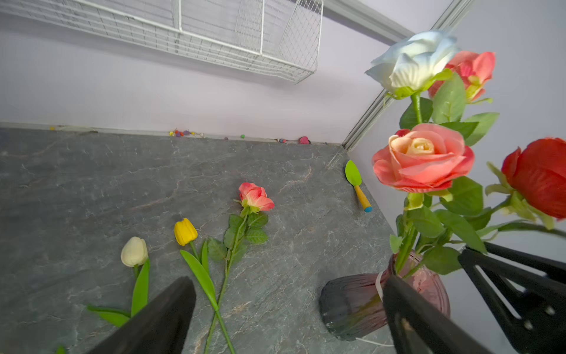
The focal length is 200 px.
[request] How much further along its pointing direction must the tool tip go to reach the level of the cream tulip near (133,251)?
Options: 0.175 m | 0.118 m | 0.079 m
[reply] 0.175 m
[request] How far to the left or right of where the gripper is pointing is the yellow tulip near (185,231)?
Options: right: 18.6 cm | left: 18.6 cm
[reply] left: 18.6 cm
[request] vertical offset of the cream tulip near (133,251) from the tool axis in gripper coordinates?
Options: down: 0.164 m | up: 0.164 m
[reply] down: 0.164 m
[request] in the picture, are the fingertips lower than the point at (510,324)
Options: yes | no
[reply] no
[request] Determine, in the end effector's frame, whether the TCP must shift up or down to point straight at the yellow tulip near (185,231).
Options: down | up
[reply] down
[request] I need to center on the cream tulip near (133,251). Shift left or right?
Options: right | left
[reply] left
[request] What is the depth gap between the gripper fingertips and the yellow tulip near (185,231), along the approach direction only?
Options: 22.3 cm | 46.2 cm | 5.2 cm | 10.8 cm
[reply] 22.3 cm
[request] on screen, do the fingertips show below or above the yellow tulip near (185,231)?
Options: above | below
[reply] below
